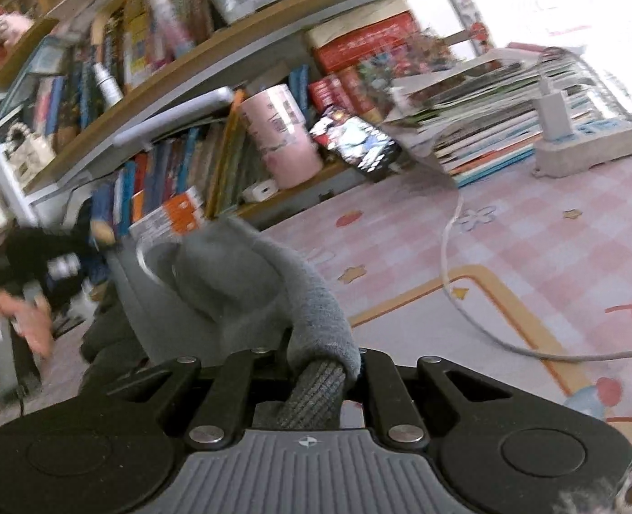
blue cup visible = No
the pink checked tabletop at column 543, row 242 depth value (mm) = 208
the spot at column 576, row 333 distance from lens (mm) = 137
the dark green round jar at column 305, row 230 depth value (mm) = Not in this picture
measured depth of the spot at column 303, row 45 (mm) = 600
